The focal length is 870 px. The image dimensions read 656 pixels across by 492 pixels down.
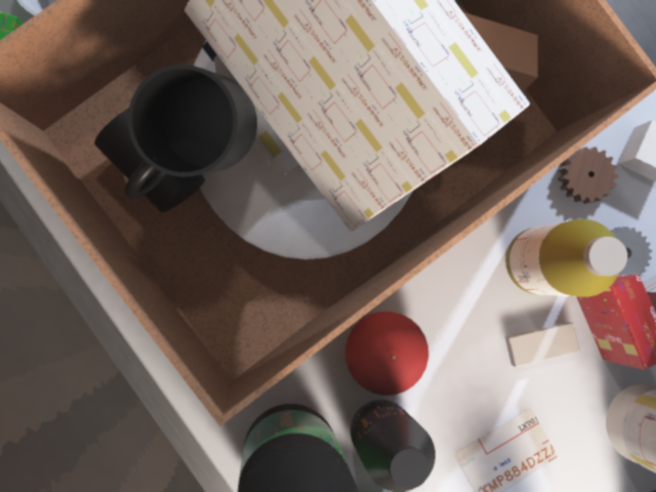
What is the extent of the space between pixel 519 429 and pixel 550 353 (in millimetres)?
80

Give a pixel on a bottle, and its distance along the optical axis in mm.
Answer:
(566, 258), 695 mm

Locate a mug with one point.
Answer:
[188, 125]

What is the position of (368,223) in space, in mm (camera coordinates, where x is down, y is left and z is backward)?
(-18, -33, -702)

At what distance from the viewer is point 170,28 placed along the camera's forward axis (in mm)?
788

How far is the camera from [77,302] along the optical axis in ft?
5.31

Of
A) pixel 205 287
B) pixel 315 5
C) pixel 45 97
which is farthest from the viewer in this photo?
pixel 205 287

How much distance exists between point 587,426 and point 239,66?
48.2 cm

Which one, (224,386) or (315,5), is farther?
(224,386)

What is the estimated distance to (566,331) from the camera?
0.82 meters

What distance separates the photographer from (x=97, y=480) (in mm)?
1104

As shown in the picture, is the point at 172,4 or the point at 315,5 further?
the point at 172,4

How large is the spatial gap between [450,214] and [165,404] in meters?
0.97

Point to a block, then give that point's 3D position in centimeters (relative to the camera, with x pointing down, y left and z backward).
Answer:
[542,343], at (9.2, -20.3, -81.6)

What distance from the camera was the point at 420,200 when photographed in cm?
82.6

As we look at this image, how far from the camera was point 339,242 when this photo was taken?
28.13 inches

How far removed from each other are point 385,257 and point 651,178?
272 millimetres

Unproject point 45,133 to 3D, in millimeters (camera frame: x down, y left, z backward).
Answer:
(-104, 262, -804)

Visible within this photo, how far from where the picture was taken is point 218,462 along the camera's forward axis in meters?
0.81

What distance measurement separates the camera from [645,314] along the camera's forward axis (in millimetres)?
744

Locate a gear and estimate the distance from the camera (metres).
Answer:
(587,175), 0.822 metres
